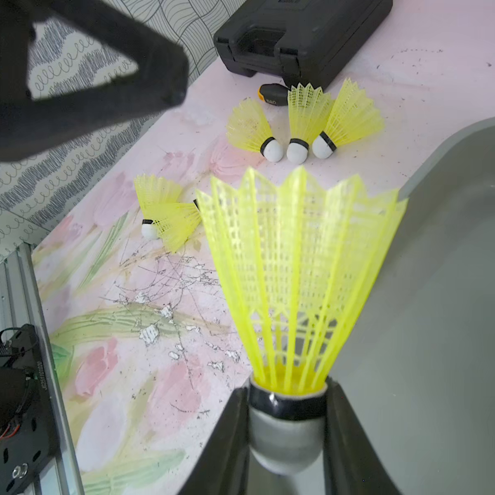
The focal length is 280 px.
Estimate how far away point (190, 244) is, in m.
0.361
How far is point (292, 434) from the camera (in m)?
0.076
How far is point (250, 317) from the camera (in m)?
0.084
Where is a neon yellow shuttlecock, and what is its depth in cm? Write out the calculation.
Position in the image: (308, 100)
Endpoints: (289, 123), (325, 124)
Size in the image = sqrt((325 - 289)**2 + (124 - 123)**2) = 36 px
Physical size ~ 4.3 cm
Depth = focal length * physical size / size in the image = 280 * 4.3 / 36 = 33.4 cm
